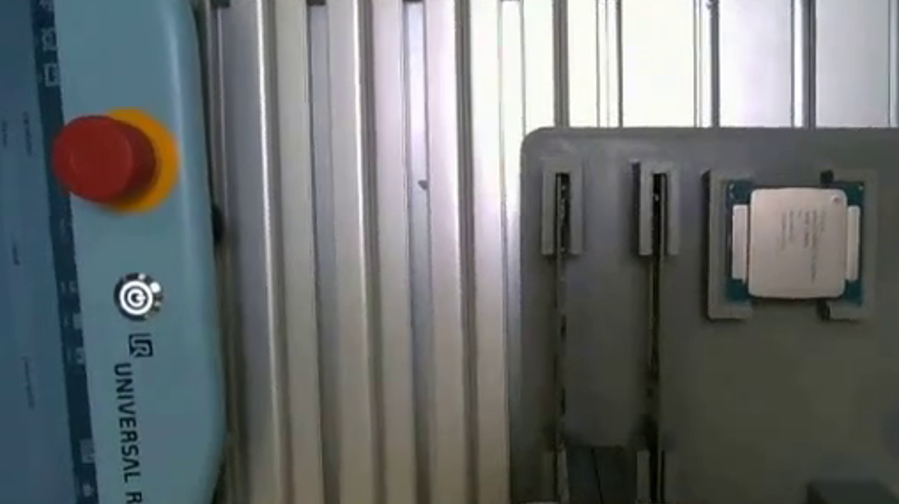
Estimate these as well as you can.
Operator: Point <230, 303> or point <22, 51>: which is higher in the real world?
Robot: point <22, 51>
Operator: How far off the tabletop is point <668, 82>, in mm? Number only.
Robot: 0
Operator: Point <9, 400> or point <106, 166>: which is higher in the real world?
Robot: point <106, 166>
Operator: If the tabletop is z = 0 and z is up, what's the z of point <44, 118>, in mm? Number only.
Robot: 40
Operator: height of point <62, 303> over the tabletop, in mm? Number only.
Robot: 38
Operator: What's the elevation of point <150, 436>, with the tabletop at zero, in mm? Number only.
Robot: 41
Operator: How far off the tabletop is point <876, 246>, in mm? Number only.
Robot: 19
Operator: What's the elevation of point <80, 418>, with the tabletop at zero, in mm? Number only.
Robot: 37
